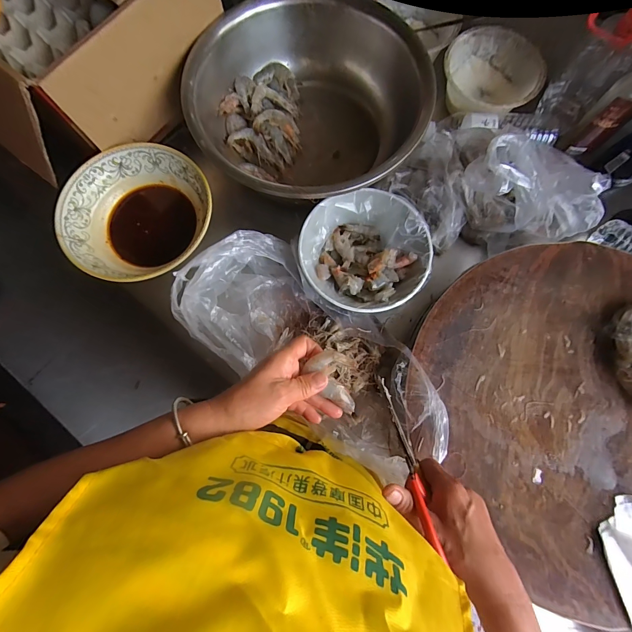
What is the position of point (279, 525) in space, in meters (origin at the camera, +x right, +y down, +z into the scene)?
(-0.023, 0.132, 0.210)

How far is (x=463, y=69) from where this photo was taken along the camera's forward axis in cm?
60.4

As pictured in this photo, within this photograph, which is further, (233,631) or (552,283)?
(552,283)

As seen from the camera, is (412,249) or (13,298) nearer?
(412,249)

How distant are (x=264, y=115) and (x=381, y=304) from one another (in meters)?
0.419

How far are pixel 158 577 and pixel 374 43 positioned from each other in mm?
664

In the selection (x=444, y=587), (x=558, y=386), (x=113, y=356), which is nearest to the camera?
(x=444, y=587)

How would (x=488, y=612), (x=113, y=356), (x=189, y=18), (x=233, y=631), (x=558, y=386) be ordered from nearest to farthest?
(x=233, y=631) → (x=488, y=612) → (x=558, y=386) → (x=189, y=18) → (x=113, y=356)

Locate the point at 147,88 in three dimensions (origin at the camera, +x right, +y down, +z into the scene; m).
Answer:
(-0.262, -0.354, 0.518)

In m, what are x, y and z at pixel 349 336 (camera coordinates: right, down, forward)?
(0.049, 0.029, 0.476)

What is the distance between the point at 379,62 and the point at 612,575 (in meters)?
0.756

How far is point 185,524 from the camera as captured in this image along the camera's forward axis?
18.4 centimetres

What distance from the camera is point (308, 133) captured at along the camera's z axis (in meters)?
0.617

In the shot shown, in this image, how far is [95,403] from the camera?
125.9cm

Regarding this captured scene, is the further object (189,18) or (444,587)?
(189,18)

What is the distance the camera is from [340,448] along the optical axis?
412 millimetres

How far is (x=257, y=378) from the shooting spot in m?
0.308

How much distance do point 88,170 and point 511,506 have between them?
753mm

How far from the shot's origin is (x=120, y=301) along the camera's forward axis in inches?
49.61

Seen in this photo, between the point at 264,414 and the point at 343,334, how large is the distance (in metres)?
0.204

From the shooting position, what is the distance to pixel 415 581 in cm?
22.4

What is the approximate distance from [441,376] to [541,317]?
164mm

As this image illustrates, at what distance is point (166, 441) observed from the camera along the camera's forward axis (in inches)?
11.14
